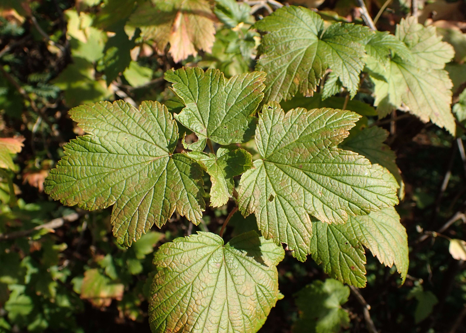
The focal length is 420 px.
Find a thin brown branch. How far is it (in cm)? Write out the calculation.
Pixel: (227, 220)
Endpoints: (219, 235), (236, 205)
Span in the image = sqrt((236 - 219)**2 + (235 - 205)**2) = 34 px
Actual span ~ 1.6 cm
Distance from the camera = focal length * actual span / span in the image = 420 * 1.6 / 34 = 19.8 cm
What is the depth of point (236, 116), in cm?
19.0
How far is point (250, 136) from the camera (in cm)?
18.6
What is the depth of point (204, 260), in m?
0.18
